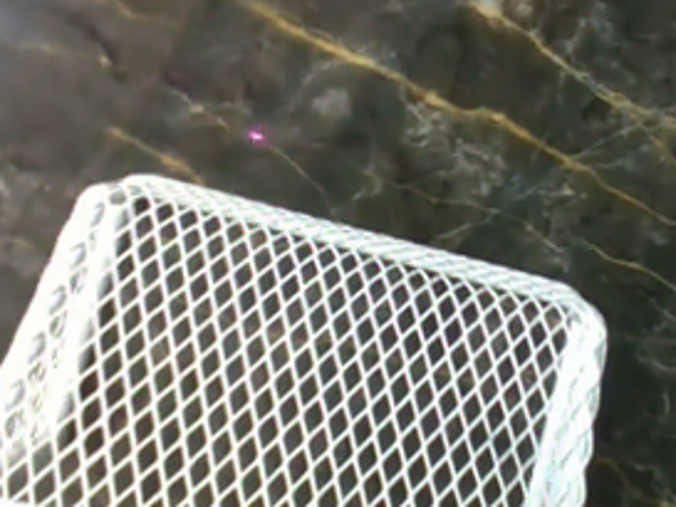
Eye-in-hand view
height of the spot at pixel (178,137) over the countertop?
Its height is 0.0 cm.

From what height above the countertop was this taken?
The camera is at 26.0 cm.

